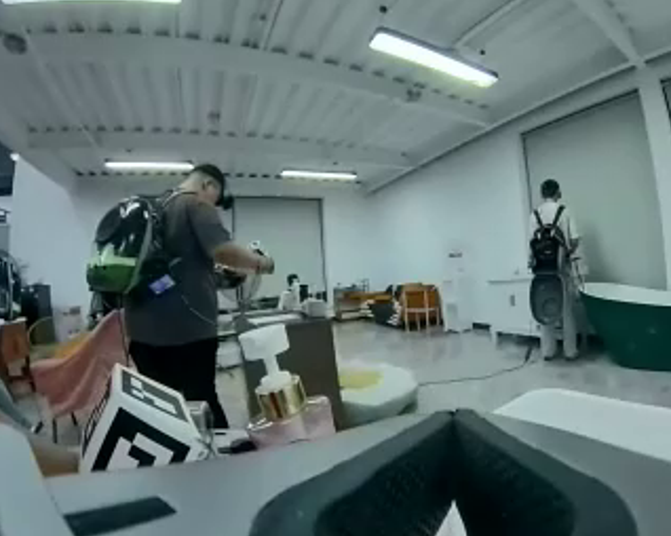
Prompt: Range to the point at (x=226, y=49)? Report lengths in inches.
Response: 98.5 inches from the camera.

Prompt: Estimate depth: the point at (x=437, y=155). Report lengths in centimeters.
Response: Roughly 442.2 centimeters.

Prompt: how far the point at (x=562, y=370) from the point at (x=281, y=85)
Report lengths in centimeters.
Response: The distance is about 383.8 centimeters.

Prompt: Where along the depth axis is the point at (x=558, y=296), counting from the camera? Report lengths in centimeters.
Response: 215.1 centimeters or so.

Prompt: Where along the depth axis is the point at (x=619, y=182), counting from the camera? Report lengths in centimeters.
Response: It's about 222.5 centimeters away.

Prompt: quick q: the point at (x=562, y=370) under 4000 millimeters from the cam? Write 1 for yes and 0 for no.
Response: 1

